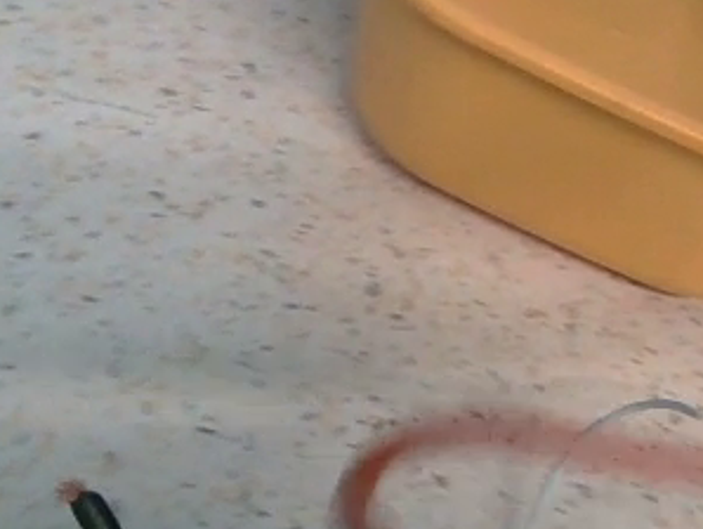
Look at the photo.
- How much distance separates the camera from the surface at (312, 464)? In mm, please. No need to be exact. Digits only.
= 205
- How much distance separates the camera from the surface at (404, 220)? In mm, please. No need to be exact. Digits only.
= 254
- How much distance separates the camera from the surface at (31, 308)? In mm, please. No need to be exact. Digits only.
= 216
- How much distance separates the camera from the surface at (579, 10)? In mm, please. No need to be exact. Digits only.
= 327
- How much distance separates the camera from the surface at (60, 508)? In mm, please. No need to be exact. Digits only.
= 189
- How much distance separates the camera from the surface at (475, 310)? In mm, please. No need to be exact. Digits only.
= 240
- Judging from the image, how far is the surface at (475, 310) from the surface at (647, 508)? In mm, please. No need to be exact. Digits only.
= 66
